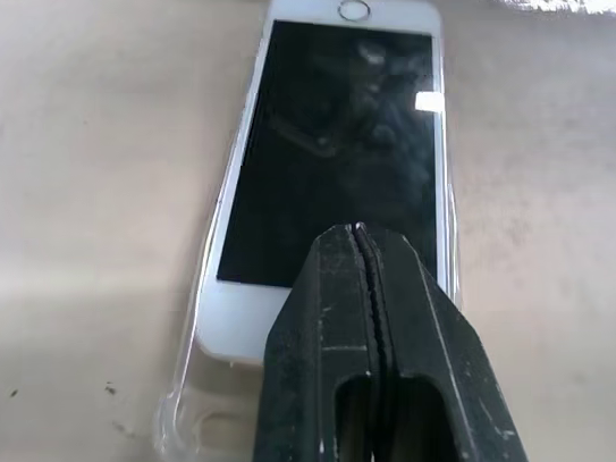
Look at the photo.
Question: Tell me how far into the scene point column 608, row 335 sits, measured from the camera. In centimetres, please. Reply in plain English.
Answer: The depth is 10.0 cm.

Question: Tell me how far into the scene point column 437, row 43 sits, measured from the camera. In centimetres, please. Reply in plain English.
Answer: The depth is 14.3 cm.

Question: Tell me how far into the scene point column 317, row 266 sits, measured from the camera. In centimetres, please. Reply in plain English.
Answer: The depth is 7.7 cm.

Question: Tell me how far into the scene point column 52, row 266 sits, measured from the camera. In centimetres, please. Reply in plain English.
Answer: The depth is 10.5 cm.

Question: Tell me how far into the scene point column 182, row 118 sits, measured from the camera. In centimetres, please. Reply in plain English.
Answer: The depth is 13.1 cm.

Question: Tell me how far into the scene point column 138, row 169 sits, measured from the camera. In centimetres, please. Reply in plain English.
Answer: The depth is 12.1 cm.

